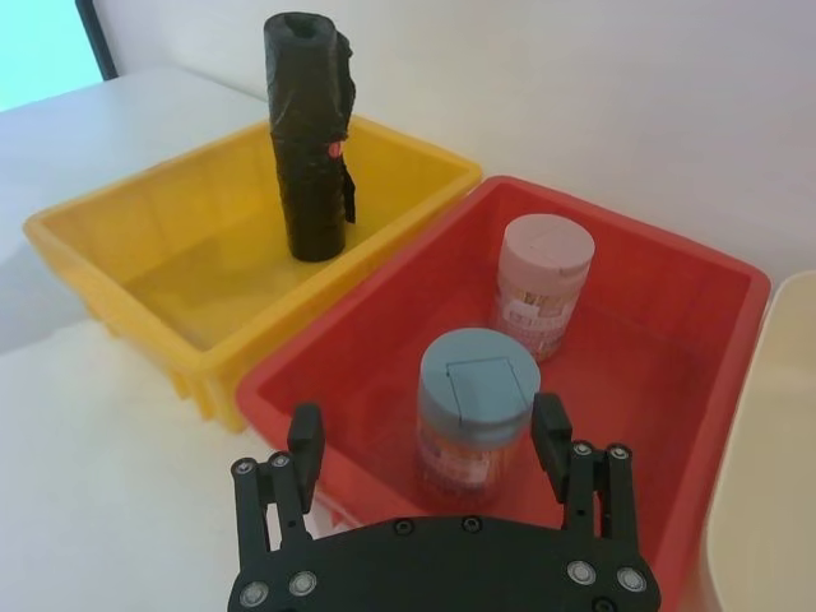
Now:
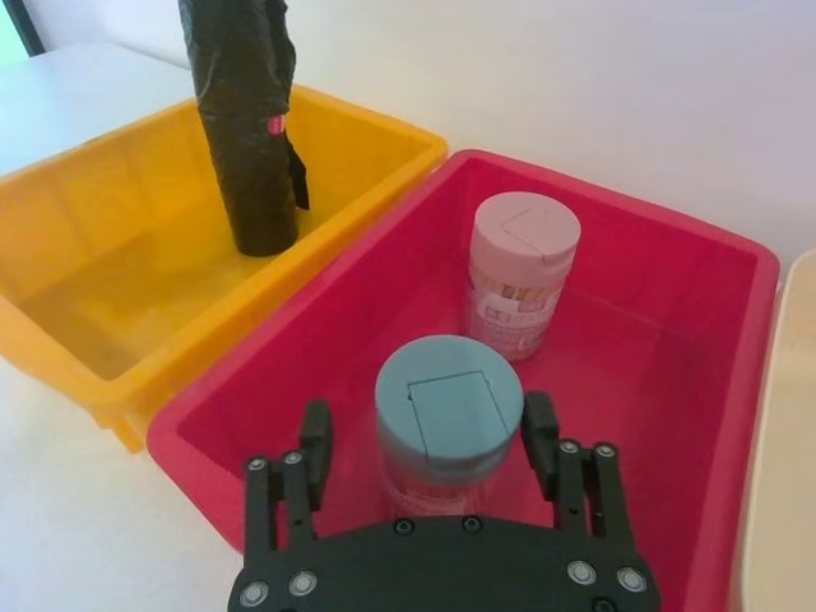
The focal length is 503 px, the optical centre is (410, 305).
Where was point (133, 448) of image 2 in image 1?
[206, 415]
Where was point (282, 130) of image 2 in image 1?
[340, 154]
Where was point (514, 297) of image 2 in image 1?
[535, 304]
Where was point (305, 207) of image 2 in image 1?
[351, 221]
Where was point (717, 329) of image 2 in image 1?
[715, 341]
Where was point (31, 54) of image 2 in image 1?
[106, 76]
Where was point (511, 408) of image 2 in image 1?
[531, 388]
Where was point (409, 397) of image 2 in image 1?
[448, 374]
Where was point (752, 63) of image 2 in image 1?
[755, 109]
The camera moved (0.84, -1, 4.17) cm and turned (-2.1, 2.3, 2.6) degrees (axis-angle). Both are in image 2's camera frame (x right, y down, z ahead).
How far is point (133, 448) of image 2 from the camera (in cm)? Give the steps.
In image 1: (206, 415)
Lens distortion: small
Without the rotation = (206, 415) rotated by (2.1, -2.3, -2.6) degrees = (189, 407)
Parallax in x = 189 - 133 = 56 px
Pixels from centre = 189 - 410 = -221 px
Depth = (focal length · move right - pixels from centre · move ahead) / parallax = (503 · 0.84 - (-221) · 4.17) / 56 = (422.52 - (-921.57)) / 56 = 1344.09 / 56 = 24.0 cm
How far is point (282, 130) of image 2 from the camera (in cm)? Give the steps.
In image 1: (340, 154)
Lens distortion: small
Without the rotation = (340, 154) rotated by (2.1, -2.3, -2.6) degrees = (311, 136)
Parallax in x = 311 - 282 = 29 px
Pixels from centre = 311 - 410 = -99 px
Depth = (focal length · move right - pixels from centre · move ahead) / parallax = (503 · 0.84 - (-99) · 4.17) / 29 = (422.52 - (-412.83)) / 29 = 835.35 / 29 = 28.8 cm
